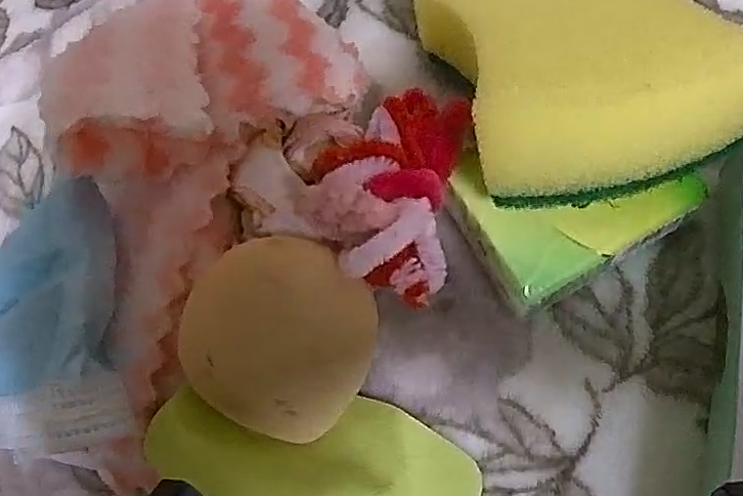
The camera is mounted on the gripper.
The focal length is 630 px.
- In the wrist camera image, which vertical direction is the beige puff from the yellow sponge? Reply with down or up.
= down
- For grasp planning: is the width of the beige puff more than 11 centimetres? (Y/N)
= N
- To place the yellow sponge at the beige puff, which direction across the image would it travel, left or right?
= left
